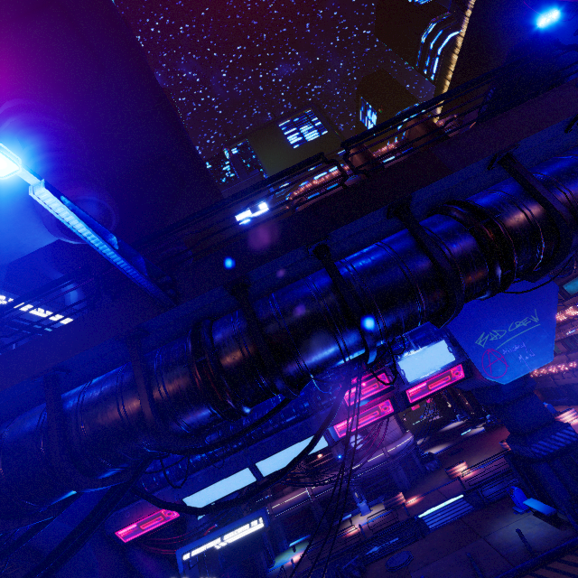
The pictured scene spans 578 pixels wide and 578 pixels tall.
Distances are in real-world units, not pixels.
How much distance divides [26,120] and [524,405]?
48.2m

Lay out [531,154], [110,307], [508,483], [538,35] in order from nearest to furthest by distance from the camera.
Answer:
[110,307], [531,154], [538,35], [508,483]

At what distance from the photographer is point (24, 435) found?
4672 mm

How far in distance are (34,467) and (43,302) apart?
285cm

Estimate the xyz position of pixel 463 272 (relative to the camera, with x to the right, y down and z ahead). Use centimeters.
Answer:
(278, -27, 459)

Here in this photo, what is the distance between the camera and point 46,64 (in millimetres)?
37406

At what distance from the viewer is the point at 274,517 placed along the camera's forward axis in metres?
32.9

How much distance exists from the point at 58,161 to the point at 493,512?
44.4m

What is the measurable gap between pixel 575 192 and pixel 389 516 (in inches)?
1313

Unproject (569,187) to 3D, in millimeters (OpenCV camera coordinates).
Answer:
(4499, -1630, 4637)

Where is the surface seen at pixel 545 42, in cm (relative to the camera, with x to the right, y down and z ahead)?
(1091, -1048, 1231)

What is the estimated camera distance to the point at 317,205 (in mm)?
5008

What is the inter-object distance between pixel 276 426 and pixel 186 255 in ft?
138

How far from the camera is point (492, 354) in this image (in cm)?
1747

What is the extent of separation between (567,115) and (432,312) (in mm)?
3977

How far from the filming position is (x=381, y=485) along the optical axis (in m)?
33.3

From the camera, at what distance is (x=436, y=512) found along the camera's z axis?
80.4ft

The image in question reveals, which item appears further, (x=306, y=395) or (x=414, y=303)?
(x=306, y=395)

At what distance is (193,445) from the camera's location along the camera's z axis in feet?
16.4

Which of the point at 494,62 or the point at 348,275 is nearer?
the point at 348,275

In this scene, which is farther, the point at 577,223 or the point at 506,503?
the point at 506,503

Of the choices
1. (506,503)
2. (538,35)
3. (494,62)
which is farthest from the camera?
(494,62)

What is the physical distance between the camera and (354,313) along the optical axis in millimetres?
4348
